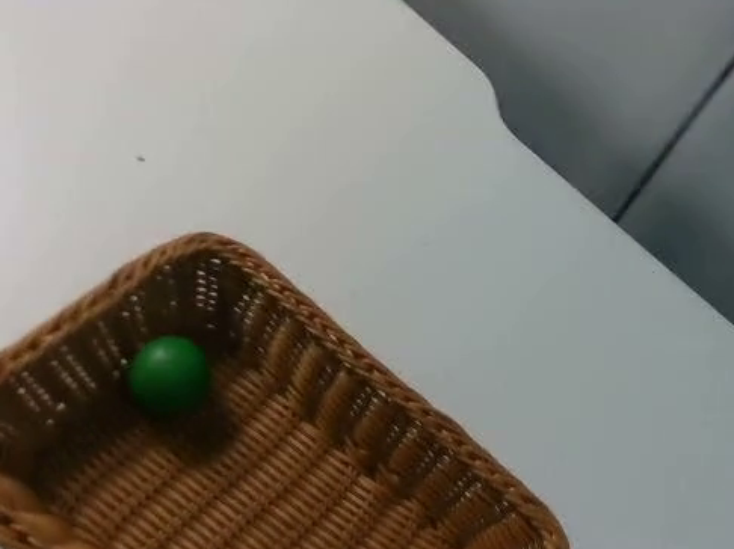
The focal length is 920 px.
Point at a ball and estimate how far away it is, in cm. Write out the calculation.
Pixel: (169, 373)
Edges: (156, 338), (181, 412)
Size in pixels = sqrt((181 - 156)**2 + (412 - 338)**2) = 78 px
True size ~ 4.3 cm
Depth = focal length * true size / size in pixels = 920 * 4.3 / 78 = 50.7 cm
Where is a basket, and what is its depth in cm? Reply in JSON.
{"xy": [393, 398], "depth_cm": 51.8}
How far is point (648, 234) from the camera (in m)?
0.784
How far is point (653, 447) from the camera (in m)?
0.635
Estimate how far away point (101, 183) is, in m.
0.596
